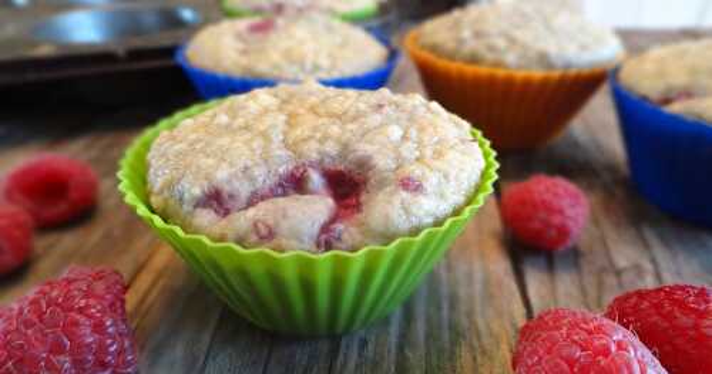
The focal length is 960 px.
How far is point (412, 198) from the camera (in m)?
0.19
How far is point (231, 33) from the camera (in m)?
0.28
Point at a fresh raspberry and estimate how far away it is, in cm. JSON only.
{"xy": [544, 212], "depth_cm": 23.5}
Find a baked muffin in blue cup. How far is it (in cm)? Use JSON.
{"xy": [286, 56], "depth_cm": 26.5}
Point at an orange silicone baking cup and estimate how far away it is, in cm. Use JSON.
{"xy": [506, 95], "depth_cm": 26.9}
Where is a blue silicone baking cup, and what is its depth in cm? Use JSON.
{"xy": [247, 84], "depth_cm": 25.8}
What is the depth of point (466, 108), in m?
0.28
